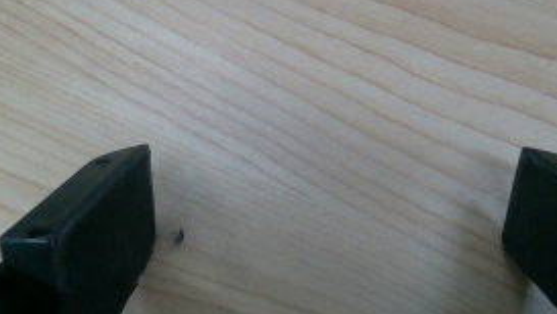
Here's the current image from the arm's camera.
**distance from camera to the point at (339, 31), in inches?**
5.1

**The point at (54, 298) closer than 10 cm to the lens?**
Yes

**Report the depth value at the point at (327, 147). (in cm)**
11.3

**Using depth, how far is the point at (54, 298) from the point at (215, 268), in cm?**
4.2

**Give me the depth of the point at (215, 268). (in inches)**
3.9

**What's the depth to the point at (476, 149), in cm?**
11.2

